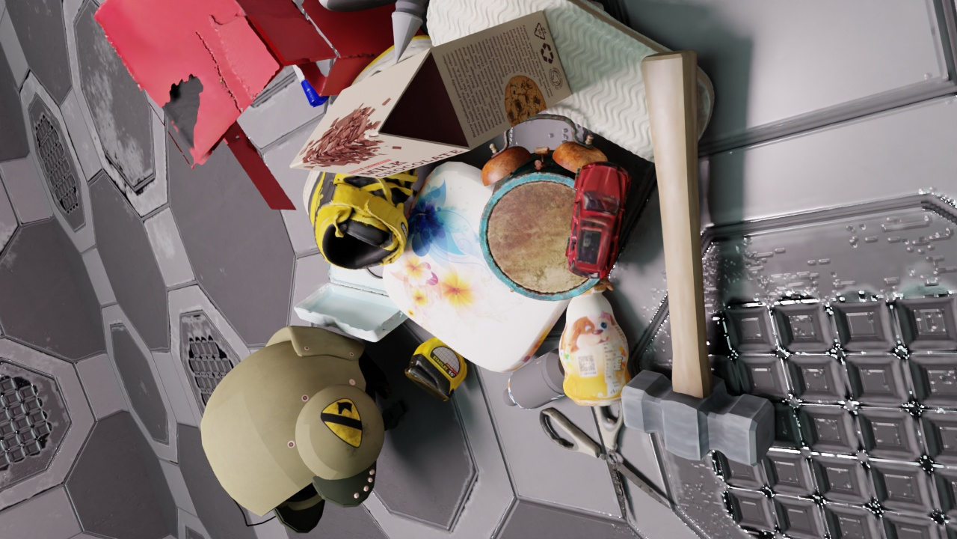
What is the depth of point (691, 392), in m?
0.505
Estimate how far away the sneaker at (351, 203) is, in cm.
65.6
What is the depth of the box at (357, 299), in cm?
89.3
